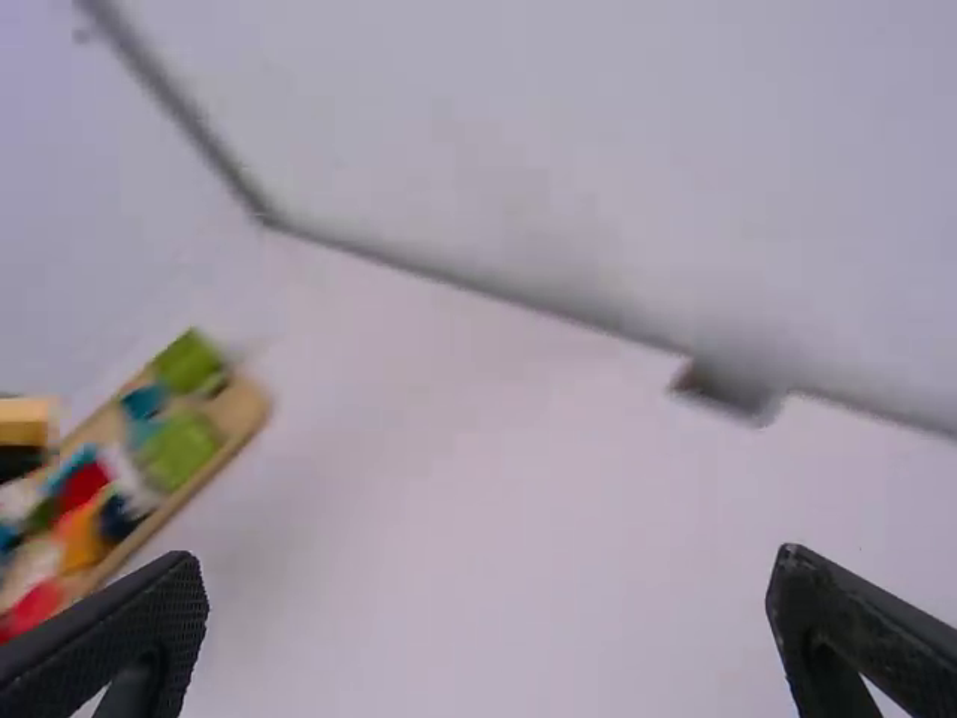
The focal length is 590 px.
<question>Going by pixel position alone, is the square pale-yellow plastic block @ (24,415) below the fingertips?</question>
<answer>no</answer>
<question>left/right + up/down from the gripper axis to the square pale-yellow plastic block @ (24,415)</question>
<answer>219 millimeters to the left, 69 millimeters down</answer>
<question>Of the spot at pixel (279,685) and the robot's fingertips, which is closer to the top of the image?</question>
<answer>the robot's fingertips</answer>
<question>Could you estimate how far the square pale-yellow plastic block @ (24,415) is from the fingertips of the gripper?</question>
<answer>285 millimeters</answer>
